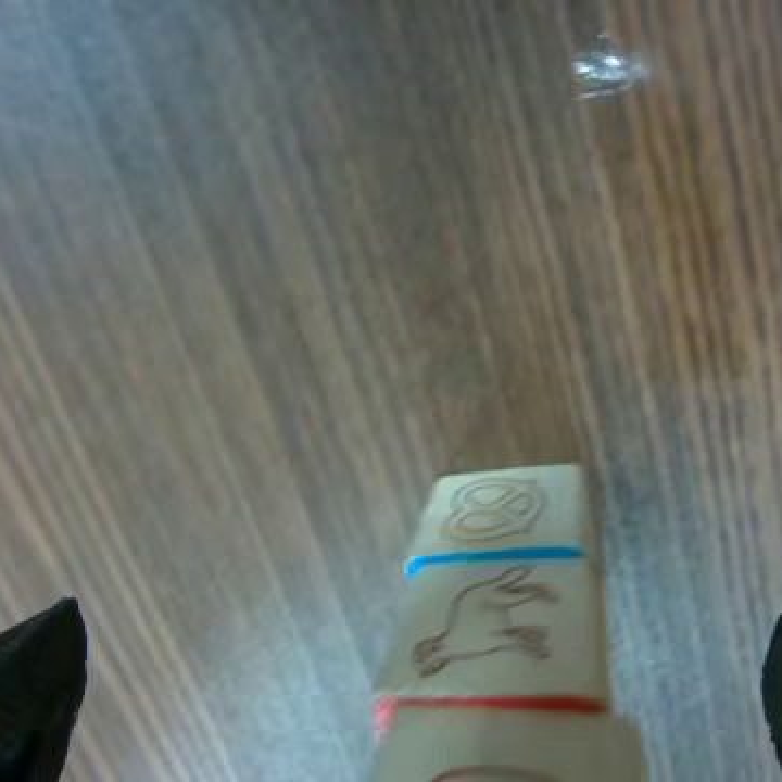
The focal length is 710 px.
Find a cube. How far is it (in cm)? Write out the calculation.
Location: (502, 513)
Edge pixels: (419, 527), (587, 508)
Apparent span = √((587 − 419)² + (527 − 508)²) = 169 px
Real span ≈ 2.9 cm
Distance from the camera = focal length × real span / apparent span = 710 × 2.9 / 169 = 12.2 cm
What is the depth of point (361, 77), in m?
0.121
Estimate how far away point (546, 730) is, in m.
0.079
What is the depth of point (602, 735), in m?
0.079
